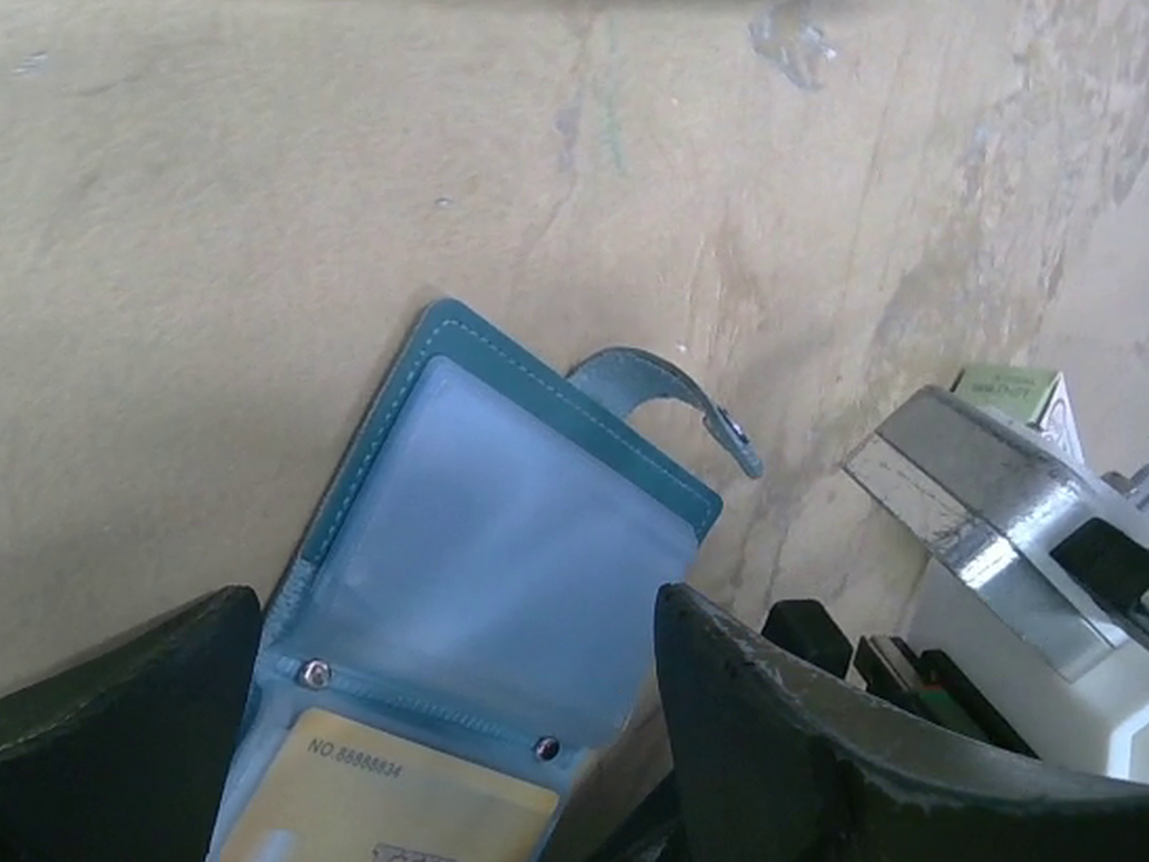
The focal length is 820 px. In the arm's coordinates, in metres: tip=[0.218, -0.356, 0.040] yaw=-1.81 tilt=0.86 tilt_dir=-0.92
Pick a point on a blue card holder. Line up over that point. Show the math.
Blue card holder: at (500, 531)
Going straight down, the gripper lands at: (408, 580)
Offset right in the image ≈ 0.022 m
Offset up in the image ≈ 0.006 m
Image right, in the arm's axes = (cos(yaw), sin(yaw)) = (cos(-1.81), sin(-1.81)) = (-0.237, -0.972)
Image up, in the arm's axes = (-sin(yaw), cos(yaw)) = (0.972, -0.237)
Move = offset right · image right + offset up · image up = 0.022 · (-0.237, -0.972) + 0.006 · (0.972, -0.237) = (0.001, -0.023) m
Goal = tip + move = (0.218, -0.356) + (0.001, -0.023) = (0.219, -0.379) m
Distance to move = √(0.001² + (-0.023)²) = 0.023 m
Lined up already (within 0.02 m)? 0.023 ≥ 0.02, so no
